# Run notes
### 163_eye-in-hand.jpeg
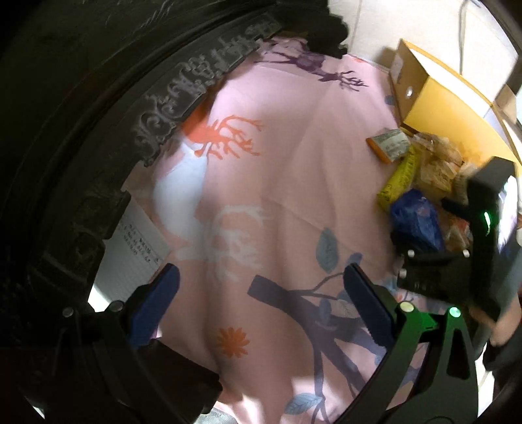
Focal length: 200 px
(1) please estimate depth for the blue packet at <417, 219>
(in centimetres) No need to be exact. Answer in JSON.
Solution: {"answer_cm": 17}
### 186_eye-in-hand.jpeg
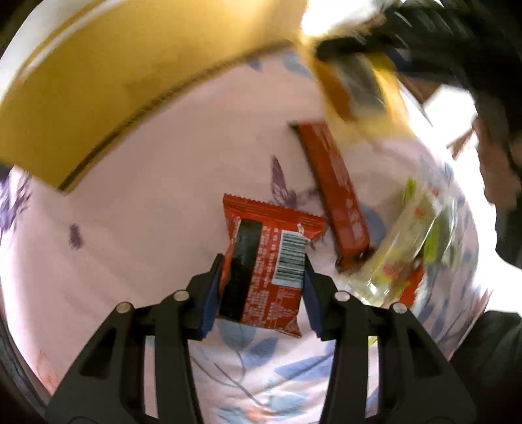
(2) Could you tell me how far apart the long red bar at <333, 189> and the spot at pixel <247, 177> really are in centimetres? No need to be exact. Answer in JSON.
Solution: {"answer_cm": 6}
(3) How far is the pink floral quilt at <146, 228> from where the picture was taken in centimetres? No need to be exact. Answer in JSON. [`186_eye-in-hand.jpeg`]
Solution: {"answer_cm": 11}
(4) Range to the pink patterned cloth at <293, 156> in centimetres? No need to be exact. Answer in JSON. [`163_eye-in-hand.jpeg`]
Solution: {"answer_cm": 24}
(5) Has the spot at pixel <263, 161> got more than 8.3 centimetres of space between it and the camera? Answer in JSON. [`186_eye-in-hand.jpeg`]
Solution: {"answer": true}
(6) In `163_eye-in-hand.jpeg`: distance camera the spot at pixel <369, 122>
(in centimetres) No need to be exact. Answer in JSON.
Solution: {"answer_cm": 26}
